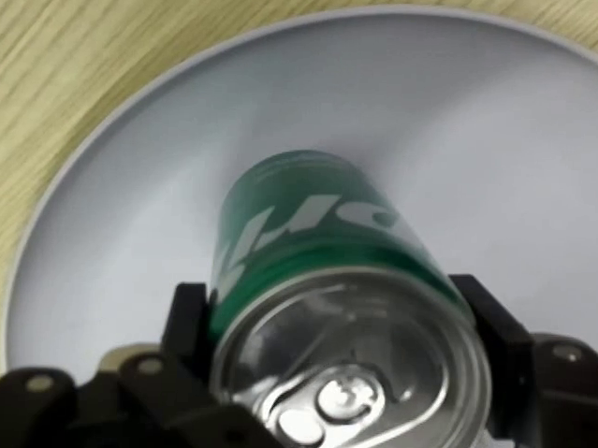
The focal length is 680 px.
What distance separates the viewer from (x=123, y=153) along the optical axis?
221 millimetres

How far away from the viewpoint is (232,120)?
0.738ft

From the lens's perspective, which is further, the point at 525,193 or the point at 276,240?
the point at 525,193

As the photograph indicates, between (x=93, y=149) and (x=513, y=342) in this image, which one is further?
(x=93, y=149)

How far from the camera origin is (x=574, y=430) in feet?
0.319

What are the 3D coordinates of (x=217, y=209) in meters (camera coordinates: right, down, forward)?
(-0.029, -0.005, 0.238)

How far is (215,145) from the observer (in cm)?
22.8

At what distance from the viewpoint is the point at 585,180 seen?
247 mm

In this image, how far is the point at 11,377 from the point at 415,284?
7.6cm

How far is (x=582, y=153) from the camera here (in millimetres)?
243

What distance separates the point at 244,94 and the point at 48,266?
0.091 meters

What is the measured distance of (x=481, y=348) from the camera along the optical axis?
13.8 cm

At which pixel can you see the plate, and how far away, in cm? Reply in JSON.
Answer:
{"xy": [576, 148], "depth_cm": 24.2}

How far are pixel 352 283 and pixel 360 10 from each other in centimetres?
10.4

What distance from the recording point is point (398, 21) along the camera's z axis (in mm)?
213

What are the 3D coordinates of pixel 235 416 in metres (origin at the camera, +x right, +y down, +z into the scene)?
(-0.009, 0.027, 0.095)

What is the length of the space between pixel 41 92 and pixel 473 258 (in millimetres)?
161

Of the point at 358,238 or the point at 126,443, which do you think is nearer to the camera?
the point at 126,443
